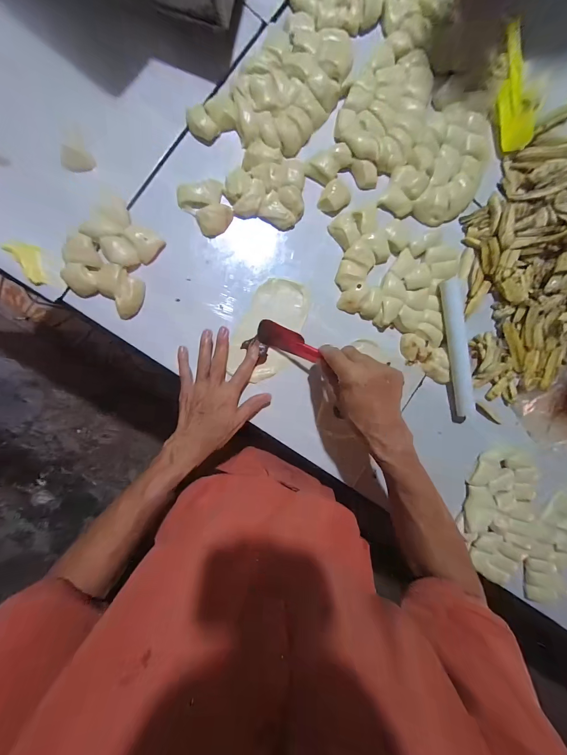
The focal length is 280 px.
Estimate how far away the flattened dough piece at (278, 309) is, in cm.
41.4
